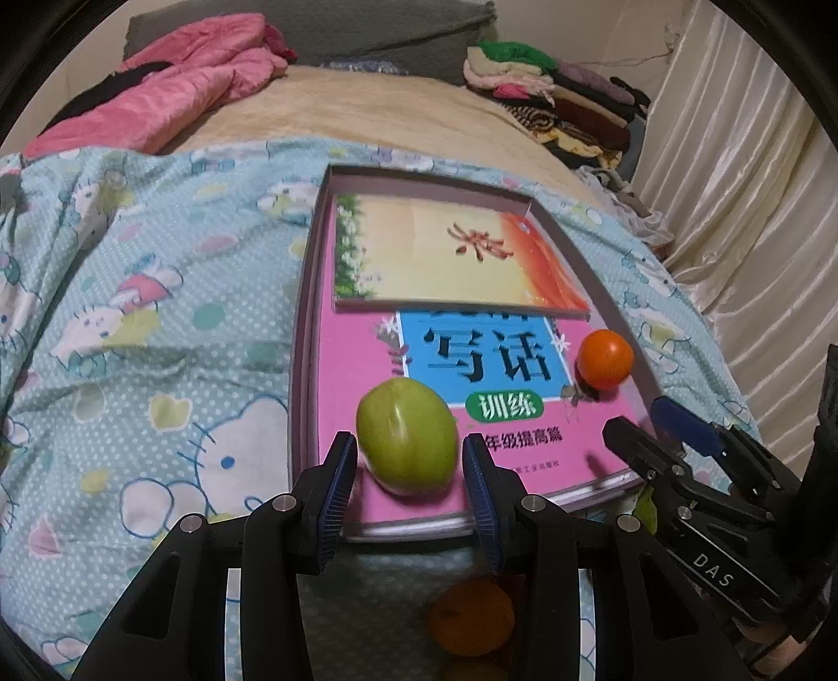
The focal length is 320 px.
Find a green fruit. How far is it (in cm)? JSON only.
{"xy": [406, 429], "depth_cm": 10.2}
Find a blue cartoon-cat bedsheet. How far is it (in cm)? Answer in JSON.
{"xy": [150, 279], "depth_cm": 16.4}
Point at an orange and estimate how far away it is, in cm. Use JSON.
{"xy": [606, 358], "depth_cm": 17.8}
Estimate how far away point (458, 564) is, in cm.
12.0
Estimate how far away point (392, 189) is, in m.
0.281
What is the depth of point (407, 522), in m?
0.129
